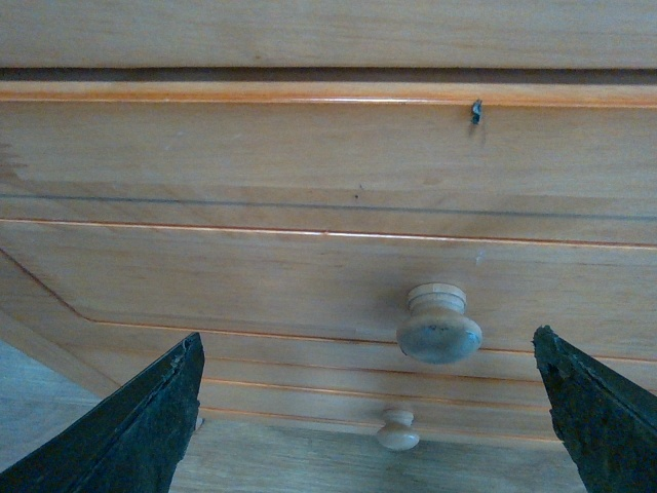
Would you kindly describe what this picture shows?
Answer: A close view of pale wooden furniture with rounded knobs on its front, with dark gripper fingers reaching in from the lower left and right edges.
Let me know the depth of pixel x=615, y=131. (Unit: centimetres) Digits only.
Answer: 8.1
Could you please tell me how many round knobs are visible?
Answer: Two knobs
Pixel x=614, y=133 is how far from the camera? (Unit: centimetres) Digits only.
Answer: 8.1
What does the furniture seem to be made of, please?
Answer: Pale wood
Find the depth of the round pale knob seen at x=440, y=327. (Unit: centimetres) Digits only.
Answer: 12.0
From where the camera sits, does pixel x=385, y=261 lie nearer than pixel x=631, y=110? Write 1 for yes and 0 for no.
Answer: 0
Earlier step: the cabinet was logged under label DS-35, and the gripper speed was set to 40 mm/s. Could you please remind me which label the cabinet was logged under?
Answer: DS-35
